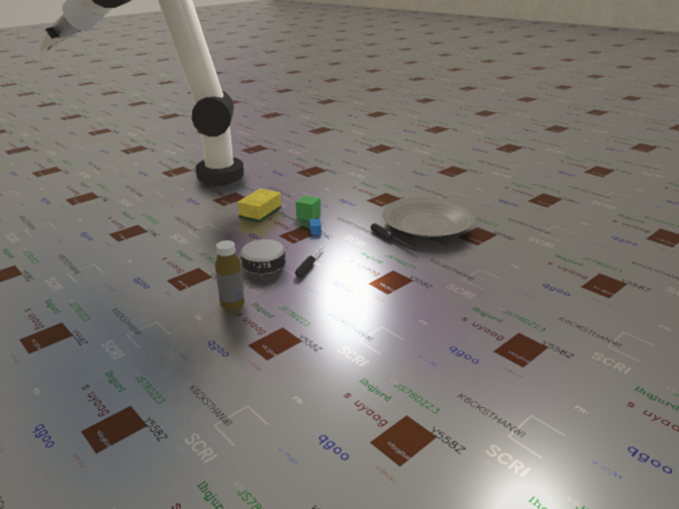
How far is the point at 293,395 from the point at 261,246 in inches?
14.94

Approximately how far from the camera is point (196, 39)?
1.320 metres

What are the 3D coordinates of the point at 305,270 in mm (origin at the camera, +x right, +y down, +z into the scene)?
(-64, 29, 1062)

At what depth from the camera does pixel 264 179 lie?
1493 millimetres

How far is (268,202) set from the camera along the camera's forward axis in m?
1.276

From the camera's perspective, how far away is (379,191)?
141.3cm

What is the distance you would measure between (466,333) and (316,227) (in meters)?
0.426

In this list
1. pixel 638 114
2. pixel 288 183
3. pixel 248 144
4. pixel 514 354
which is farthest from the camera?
pixel 638 114

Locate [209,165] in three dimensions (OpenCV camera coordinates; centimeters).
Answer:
(-33.7, -23.2, 146.7)

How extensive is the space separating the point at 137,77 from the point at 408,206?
6.214 feet

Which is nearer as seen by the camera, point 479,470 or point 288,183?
point 479,470

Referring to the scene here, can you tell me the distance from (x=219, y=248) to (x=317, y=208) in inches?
15.68

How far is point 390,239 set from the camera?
3.885 ft

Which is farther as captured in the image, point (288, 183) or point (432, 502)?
point (288, 183)

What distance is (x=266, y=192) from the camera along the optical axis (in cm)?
131.5

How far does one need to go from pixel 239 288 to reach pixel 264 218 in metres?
0.347

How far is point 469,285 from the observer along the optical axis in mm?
1033

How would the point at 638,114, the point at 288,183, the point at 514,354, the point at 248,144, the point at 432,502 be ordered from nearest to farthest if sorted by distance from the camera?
1. the point at 432,502
2. the point at 514,354
3. the point at 288,183
4. the point at 248,144
5. the point at 638,114

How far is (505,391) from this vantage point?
2.607 ft

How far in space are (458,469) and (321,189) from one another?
87.6 cm

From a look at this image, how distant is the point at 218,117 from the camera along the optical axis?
4.554 ft

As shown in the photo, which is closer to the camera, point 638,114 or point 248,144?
point 248,144

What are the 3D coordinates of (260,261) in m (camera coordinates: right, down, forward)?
(-0.147, 0.012, 1.049)
